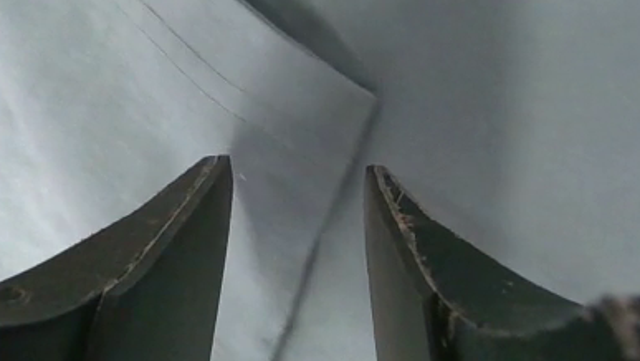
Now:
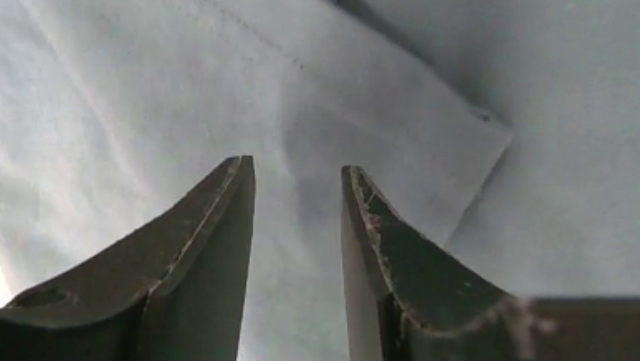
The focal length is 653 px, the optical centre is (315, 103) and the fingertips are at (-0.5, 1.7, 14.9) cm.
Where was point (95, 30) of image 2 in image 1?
out of view
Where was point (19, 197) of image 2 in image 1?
out of view
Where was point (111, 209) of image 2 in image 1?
[17, 180]
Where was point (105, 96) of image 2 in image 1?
[2, 57]
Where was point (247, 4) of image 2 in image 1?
out of view
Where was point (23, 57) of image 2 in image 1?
out of view
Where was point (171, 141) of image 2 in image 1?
[64, 106]
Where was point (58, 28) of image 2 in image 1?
out of view
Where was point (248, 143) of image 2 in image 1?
[137, 112]
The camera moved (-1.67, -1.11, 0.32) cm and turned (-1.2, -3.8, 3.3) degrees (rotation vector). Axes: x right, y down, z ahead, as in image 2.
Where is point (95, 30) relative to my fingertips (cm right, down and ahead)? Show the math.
In image 1: out of view, so can't triangulate
Depth by eye ≈ 18.2 cm
Right of the camera = (x - centre x) · depth / focal length = (95 - 315) · 18.2 / 653 = -6.1 cm
Down from the camera = (y - centre y) · depth / focal length = (30 - 103) · 18.2 / 653 = -2.0 cm
Offset = (right, down, depth) - fingertips = (-6.1, -2.0, 18.2) - (-0.5, 1.7, 14.9) = (-5.6, -3.7, 3.3) cm
Is that point where the fingertips would close? no
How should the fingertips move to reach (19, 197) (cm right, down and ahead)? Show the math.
In image 1: out of view, so can't triangulate
Depth by eye ≈ 23.3 cm
Right of the camera = (x - centre x) · depth / focal length = (19 - 315) · 23.3 / 653 = -10.6 cm
Down from the camera = (y - centre y) · depth / focal length = (197 - 103) · 23.3 / 653 = 3.4 cm
Offset = (right, down, depth) - fingertips = (-10.6, 3.4, 23.3) - (-0.5, 1.7, 14.9) = (-10.1, 1.7, 8.4) cm
Is that point where the fingertips would close? no
